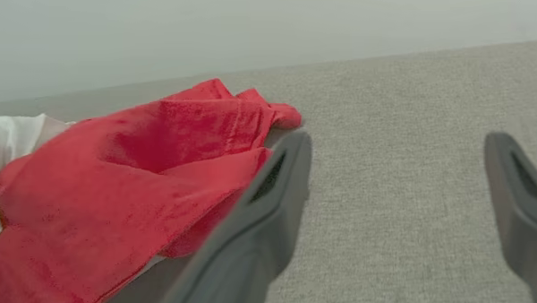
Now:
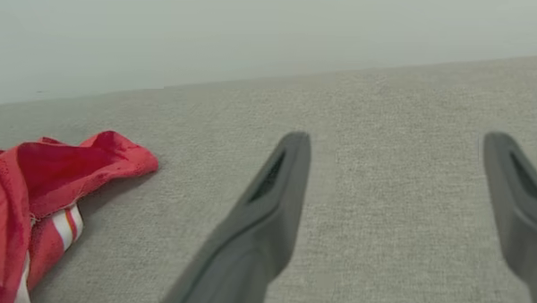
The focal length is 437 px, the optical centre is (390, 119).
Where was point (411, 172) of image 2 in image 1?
[368, 159]
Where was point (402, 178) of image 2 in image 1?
[359, 165]
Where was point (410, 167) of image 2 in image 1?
[367, 154]
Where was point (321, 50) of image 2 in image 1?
[285, 45]
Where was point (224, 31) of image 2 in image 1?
[184, 28]
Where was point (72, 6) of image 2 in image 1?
[25, 5]
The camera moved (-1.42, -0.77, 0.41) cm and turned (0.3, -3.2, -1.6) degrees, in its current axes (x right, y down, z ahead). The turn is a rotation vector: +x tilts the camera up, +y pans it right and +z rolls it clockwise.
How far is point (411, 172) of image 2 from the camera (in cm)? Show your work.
In image 1: (368, 159)
Lens distortion: small
With the camera's turn undone = (368, 159) rotated by (-0.3, 3.2, 1.6) degrees = (391, 161)
Parallax in x = 391 - 411 = -20 px
Pixels from centre = 391 - 390 = 1 px
Depth = (focal length * move right - pixels from centre * move ahead) / parallax = (437 * (-1.42) - 1 * 0.41) / (-20) = (-620.54 - 0.41) / (-20) = -620.95 / (-20) = 31.0 cm
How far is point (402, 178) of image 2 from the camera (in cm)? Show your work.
In image 1: (359, 165)
Lens distortion: small
With the camera's turn undone = (359, 165) rotated by (-0.3, 3.2, 1.6) degrees = (382, 167)
Parallax in x = 382 - 402 = -20 px
Pixels from centre = 382 - 390 = -8 px
Depth = (focal length * move right - pixels from centre * move ahead) / parallax = (437 * (-1.42) - (-8) * 0.41) / (-20) = (-620.54 - (-3.28)) / (-20) = -617.26 / (-20) = 30.9 cm
